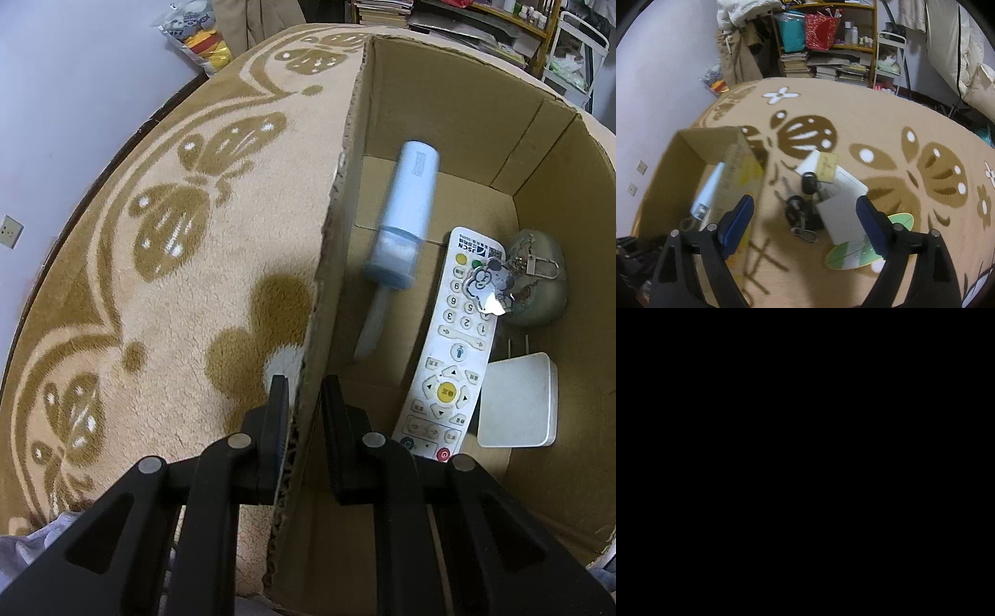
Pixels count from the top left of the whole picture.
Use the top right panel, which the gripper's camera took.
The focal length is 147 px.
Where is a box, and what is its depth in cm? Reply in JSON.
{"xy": [687, 147], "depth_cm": 19.7}
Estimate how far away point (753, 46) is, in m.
0.814
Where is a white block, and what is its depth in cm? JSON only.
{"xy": [841, 218], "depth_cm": 16.2}
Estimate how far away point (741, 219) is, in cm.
8.3
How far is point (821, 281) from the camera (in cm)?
14.2
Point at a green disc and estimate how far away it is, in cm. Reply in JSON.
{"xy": [853, 258], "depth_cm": 15.4}
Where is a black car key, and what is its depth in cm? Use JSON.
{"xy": [809, 183], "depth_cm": 19.7}
